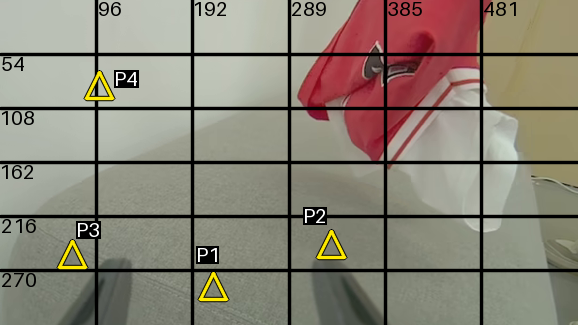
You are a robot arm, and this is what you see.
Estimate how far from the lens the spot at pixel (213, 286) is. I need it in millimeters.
363

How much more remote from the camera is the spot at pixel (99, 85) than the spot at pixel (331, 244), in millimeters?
194

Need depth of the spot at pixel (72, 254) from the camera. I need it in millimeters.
393

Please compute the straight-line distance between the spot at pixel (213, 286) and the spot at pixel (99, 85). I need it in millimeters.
376

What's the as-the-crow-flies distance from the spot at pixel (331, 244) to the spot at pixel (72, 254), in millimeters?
237

